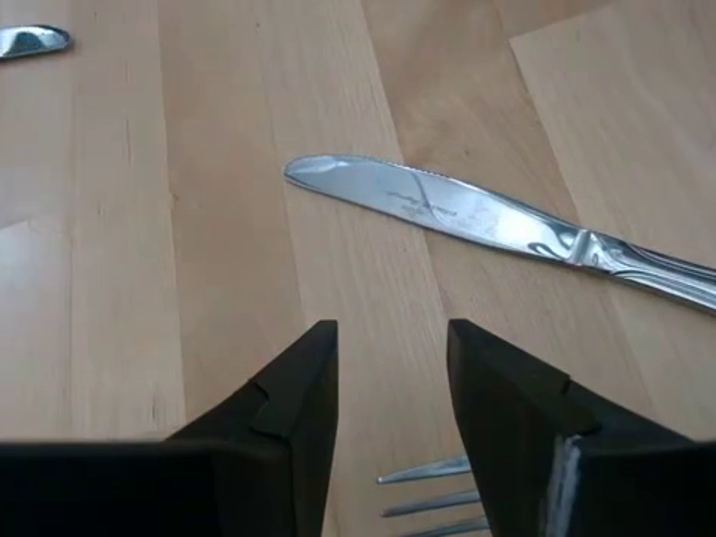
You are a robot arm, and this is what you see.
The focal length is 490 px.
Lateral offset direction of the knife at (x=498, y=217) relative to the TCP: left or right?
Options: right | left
right
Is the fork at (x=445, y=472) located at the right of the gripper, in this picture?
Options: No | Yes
Yes
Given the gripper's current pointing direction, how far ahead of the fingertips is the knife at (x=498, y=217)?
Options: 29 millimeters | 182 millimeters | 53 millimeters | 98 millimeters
53 millimeters
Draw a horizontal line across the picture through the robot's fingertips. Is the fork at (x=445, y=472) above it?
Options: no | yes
no
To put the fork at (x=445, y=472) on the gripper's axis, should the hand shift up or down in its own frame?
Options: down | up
down
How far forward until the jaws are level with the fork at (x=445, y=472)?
12 millimeters.
